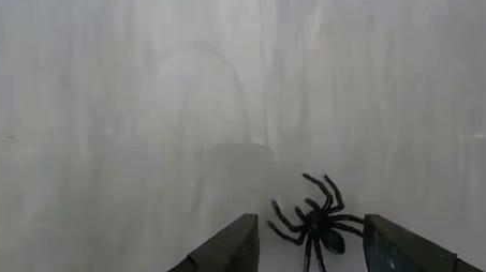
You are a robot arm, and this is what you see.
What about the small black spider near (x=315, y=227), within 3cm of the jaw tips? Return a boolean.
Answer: true
